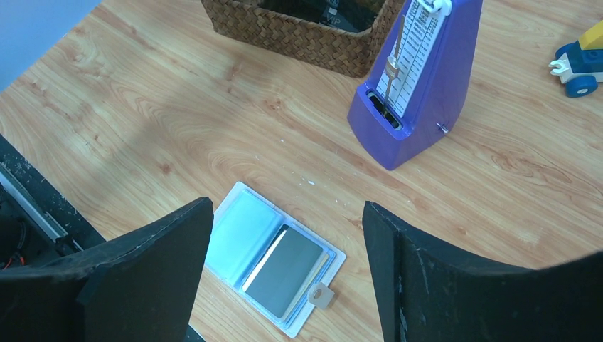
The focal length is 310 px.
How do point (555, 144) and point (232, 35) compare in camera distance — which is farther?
point (232, 35)

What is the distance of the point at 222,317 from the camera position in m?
0.34

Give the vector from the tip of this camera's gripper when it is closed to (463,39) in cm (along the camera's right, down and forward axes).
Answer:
(13.0, -11.6, 7.9)

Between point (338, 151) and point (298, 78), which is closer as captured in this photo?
point (338, 151)

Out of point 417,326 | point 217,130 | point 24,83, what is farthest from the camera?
point 24,83

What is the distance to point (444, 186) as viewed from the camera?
1.157 feet

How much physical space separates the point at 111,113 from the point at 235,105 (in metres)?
0.20

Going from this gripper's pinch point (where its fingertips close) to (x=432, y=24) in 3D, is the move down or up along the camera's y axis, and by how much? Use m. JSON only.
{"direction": "up", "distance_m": 0.122}

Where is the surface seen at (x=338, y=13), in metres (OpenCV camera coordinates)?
(0.058, -0.223, 0.438)

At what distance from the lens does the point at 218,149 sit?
410mm

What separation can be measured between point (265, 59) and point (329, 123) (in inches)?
5.75

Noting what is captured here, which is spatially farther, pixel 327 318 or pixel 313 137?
pixel 313 137

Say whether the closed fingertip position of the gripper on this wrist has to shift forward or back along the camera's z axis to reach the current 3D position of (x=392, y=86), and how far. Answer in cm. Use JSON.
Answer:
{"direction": "forward", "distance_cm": 14.9}

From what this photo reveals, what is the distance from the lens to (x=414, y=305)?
82 millimetres

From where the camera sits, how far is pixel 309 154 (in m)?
0.39

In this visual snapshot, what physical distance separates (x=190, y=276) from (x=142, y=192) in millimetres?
329

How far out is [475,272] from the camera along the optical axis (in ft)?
0.20

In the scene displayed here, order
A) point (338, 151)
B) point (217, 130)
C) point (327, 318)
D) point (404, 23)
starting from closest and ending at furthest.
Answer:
point (404, 23), point (327, 318), point (338, 151), point (217, 130)

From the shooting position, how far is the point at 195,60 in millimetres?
471

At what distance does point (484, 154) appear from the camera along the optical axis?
1.179 feet

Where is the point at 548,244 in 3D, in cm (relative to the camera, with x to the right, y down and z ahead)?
(26.3, 7.9, 31.7)

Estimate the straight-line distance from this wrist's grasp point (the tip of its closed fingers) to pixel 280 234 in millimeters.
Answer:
207

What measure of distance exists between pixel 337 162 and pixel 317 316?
0.18 m

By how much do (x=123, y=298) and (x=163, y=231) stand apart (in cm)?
2.7

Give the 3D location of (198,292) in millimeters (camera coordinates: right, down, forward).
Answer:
(-114, 141, 349)

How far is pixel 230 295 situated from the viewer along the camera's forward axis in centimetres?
34.2

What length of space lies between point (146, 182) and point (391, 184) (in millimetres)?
318
